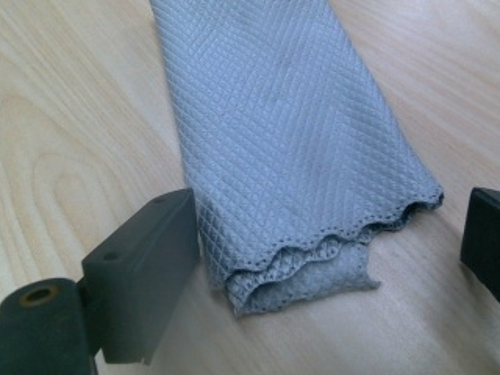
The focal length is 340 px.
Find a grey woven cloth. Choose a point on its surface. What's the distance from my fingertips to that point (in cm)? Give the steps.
Where the fingertips would meet: at (326, 206), depth: about 11.2 cm
Grey woven cloth: at (308, 175), depth: about 10.5 cm
Forward = object depth - fingertip depth = 10.5 - 11.2 = -0.7 cm
Right of the fingertips: about -0.6 cm
Down from the fingertips: about -1.0 cm
Distance = sqrt(forward^2 + right^2 + down^2) = sqrt((-0.7)^2 + (-0.6)^2 + (-1.0)^2) = 1.4 cm
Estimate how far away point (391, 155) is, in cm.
10.8
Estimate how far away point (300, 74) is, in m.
0.125
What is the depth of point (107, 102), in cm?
13.3
